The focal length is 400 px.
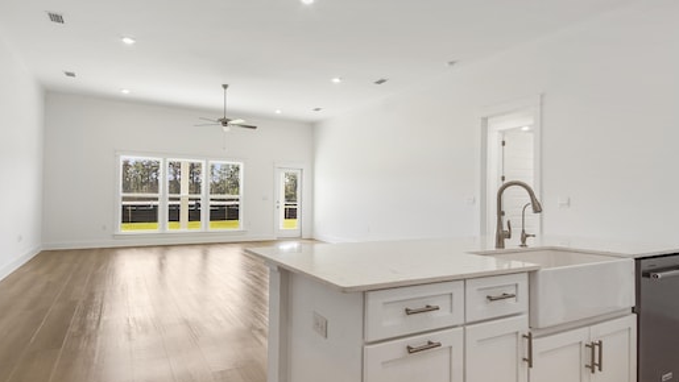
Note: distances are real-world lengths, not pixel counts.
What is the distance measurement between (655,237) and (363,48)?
3848 mm

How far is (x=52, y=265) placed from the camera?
236 inches

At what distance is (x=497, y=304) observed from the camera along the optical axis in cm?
156

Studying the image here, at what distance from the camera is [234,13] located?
4.30m

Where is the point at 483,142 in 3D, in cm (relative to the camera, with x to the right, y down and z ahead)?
(208, -70, 587)

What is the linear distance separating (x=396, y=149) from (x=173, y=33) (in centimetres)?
433

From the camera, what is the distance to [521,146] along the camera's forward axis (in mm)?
6056

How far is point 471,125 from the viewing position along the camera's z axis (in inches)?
236

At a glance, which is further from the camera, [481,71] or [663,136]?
[481,71]

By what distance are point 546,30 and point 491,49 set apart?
70 cm

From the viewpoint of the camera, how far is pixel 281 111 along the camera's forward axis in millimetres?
9176

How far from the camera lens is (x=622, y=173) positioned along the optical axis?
166 inches

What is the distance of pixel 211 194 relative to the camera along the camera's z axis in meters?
9.46

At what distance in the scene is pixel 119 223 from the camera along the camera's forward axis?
8.38 m

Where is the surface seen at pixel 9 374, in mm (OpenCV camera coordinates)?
(-1994, 1113, 2318)

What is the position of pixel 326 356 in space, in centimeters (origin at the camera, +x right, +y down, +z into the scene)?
(-5, 59, 141)

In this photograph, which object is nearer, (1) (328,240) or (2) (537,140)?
(2) (537,140)

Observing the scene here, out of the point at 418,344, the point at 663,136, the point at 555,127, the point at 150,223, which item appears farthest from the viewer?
the point at 150,223

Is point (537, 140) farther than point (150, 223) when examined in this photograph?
No

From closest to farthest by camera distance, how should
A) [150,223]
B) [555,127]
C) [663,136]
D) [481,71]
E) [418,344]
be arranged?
1. [418,344]
2. [663,136]
3. [555,127]
4. [481,71]
5. [150,223]

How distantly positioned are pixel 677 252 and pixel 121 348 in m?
3.54

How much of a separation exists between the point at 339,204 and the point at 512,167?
14.2 ft

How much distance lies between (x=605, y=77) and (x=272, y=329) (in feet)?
14.7
